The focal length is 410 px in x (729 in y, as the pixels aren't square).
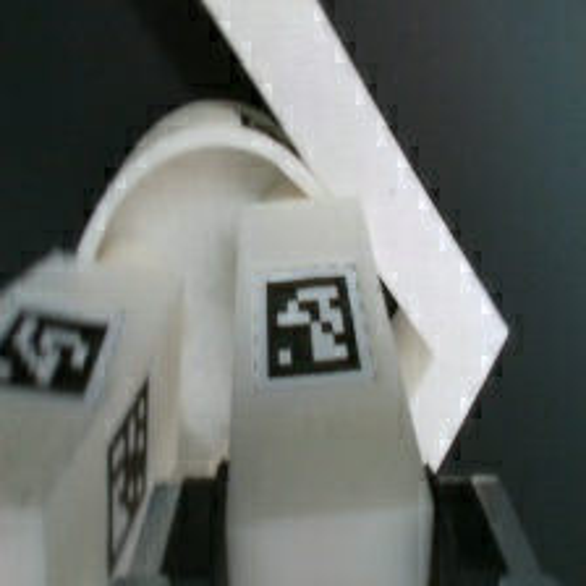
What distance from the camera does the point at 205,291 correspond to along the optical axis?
15.1 centimetres

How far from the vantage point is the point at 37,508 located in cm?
6.9

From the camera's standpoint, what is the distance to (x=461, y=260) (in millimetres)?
140

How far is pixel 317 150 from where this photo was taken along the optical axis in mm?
125

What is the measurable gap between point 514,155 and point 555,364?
0.209 ft

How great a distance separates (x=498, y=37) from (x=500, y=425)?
0.321 ft

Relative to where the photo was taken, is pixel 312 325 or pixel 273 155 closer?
pixel 312 325

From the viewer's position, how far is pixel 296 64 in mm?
119

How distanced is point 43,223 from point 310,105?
3.82 inches

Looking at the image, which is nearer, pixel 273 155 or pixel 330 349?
pixel 330 349

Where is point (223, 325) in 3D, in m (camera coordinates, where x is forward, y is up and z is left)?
(0.155, -0.008, 0.028)

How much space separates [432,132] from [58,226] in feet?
0.455

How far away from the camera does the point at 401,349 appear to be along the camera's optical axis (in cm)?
16.3

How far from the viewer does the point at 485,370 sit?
0.491 feet

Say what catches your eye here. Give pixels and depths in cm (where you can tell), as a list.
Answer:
- round white seat (184,184): 14.1 cm
- upright white leg block (328,393)

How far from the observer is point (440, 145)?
16.1cm

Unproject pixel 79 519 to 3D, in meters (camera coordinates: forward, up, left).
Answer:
(0.082, -0.026, 0.043)
